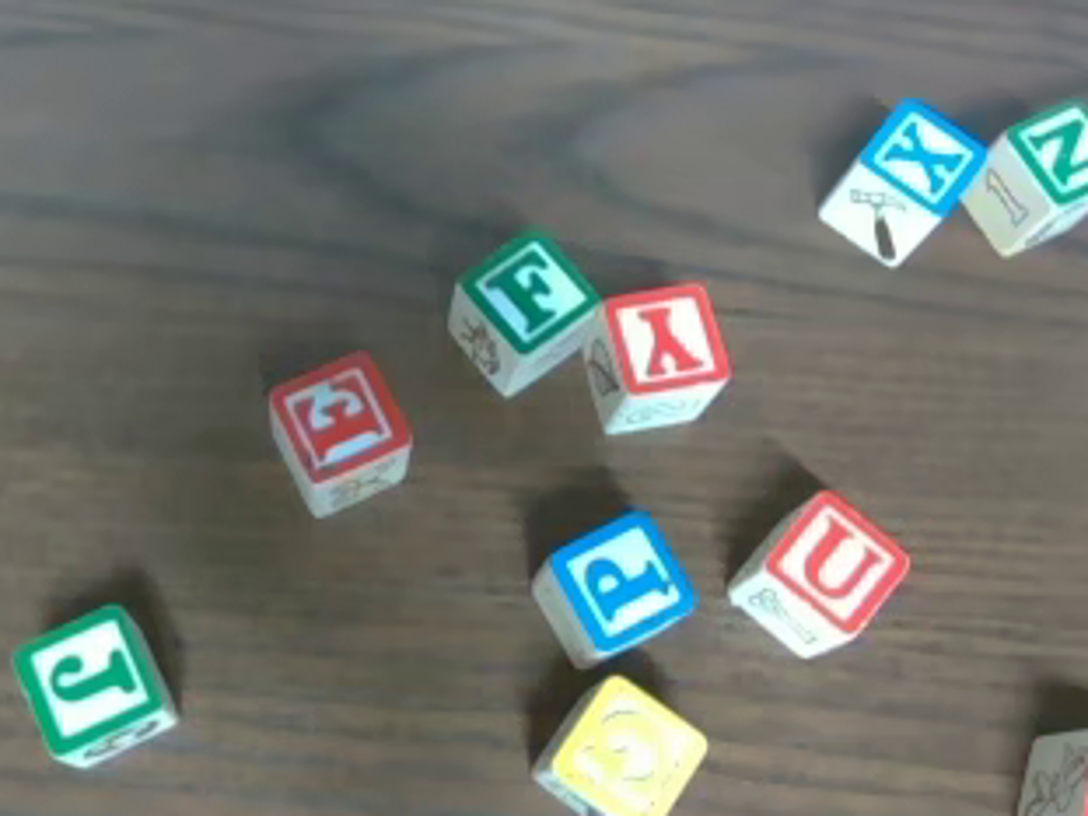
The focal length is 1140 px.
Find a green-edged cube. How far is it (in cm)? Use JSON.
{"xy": [96, 688], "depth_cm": 28.3}
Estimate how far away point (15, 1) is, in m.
0.372
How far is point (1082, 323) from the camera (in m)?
0.355
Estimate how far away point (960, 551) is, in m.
0.333
